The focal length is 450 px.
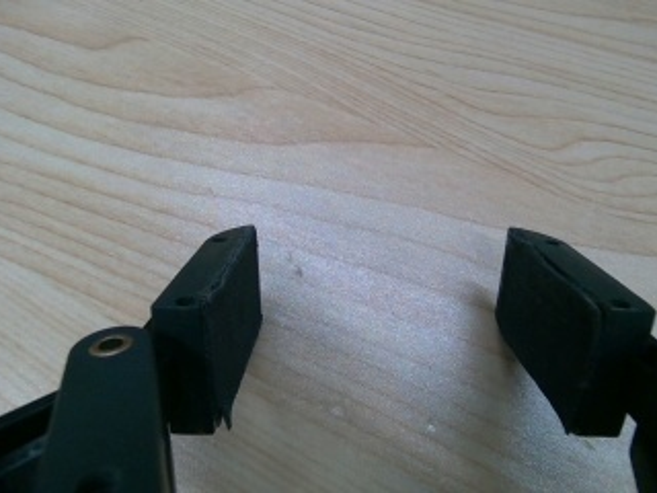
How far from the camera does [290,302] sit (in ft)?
0.36

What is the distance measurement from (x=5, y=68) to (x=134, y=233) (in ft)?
0.28

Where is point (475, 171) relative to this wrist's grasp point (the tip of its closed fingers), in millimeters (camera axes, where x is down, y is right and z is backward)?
(-28, 29, -15)

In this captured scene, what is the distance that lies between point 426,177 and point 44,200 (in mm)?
106

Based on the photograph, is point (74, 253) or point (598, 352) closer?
point (598, 352)

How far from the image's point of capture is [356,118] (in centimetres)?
13.8

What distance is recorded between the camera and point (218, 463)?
92 millimetres

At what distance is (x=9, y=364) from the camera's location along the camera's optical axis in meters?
0.10

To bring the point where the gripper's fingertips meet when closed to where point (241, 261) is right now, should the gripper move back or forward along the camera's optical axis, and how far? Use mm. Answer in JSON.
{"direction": "back", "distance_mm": 30}

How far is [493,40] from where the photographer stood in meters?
0.16

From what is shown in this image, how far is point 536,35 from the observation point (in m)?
0.16

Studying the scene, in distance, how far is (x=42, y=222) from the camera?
0.12 m

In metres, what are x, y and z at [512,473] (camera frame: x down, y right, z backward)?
(0.046, 0.037, -0.089)

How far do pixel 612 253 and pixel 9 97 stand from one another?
0.19 m

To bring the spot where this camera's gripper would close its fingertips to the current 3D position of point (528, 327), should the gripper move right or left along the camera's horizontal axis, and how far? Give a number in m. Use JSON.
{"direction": "right", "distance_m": 0.024}

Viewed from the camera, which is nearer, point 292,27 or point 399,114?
point 399,114

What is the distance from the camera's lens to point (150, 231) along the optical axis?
0.12 meters

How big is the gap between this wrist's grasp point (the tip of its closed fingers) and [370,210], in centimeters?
1.9

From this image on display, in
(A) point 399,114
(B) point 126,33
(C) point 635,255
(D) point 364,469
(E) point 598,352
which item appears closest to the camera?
(E) point 598,352

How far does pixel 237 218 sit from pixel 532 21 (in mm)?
131

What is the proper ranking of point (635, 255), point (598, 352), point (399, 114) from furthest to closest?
1. point (399, 114)
2. point (635, 255)
3. point (598, 352)

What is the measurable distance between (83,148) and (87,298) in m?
0.05

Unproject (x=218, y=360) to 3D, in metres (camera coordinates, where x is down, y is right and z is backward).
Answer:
(0.018, -0.017, -0.070)

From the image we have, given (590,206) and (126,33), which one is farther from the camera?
(126,33)

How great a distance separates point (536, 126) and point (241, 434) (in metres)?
0.12

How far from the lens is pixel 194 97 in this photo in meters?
0.14

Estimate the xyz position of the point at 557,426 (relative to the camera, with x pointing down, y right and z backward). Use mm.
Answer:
(38, 49, -93)
